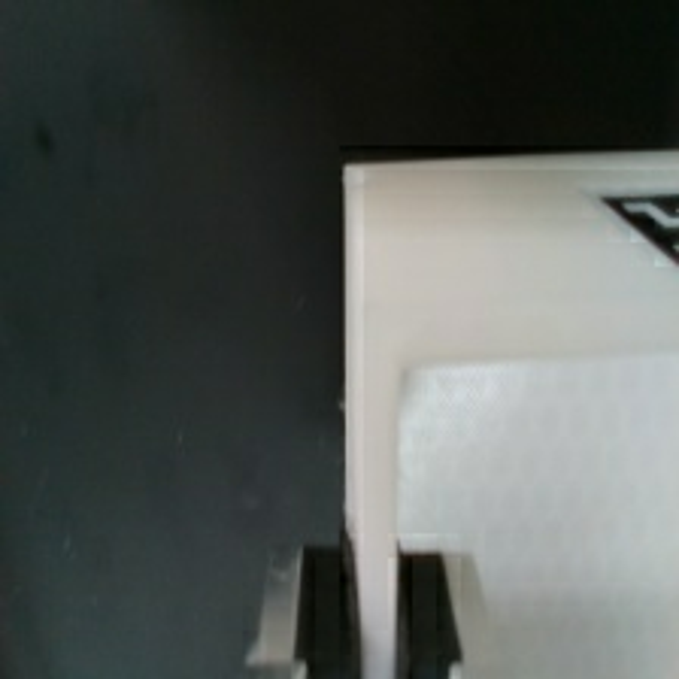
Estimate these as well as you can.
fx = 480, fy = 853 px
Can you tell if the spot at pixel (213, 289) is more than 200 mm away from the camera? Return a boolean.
false

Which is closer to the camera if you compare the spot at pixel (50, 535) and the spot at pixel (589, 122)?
spot at pixel (589, 122)

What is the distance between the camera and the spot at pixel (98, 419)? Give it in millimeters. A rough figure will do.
163

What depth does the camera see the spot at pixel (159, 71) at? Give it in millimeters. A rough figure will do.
137

